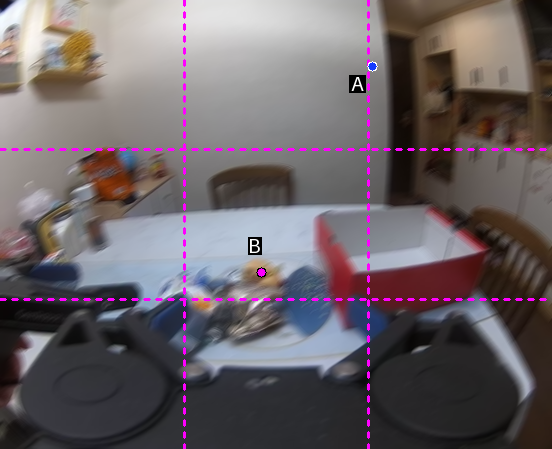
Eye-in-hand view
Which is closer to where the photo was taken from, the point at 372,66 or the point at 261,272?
The point at 261,272.
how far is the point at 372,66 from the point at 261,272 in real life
1.35 m.
